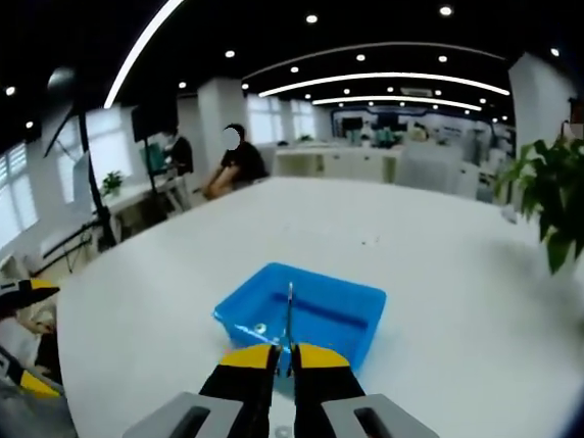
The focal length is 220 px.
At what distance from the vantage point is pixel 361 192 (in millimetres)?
808

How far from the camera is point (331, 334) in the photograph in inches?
9.54

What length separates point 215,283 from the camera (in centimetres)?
36.3

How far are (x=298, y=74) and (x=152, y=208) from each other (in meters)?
3.941

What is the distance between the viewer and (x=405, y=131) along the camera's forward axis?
417.6 cm

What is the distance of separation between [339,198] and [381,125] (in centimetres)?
472.3

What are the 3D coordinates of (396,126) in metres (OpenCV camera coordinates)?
(2.424, -2.191, 4.265)

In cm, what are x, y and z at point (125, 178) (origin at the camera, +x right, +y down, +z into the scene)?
(-288.5, -78.6, 289.8)

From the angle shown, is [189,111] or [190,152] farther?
[189,111]

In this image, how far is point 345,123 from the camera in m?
4.856

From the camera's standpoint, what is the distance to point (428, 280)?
311 mm

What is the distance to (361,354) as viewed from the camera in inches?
6.20

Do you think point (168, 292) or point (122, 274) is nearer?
point (168, 292)

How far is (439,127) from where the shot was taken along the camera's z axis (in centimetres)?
368.7

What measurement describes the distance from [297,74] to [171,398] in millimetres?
5076

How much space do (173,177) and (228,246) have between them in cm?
202.2

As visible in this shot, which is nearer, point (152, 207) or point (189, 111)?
point (152, 207)

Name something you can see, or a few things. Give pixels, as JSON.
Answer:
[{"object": "tweezers", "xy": [289, 313]}]
